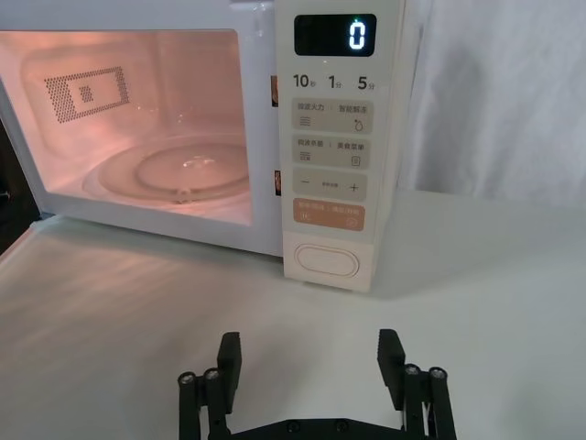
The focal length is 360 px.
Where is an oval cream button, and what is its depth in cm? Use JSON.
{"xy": [325, 260], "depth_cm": 31.7}
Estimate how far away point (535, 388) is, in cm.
25.5
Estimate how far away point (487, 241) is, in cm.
41.2
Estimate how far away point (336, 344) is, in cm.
29.0
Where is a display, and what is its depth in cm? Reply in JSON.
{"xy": [348, 34], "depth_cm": 22.3}
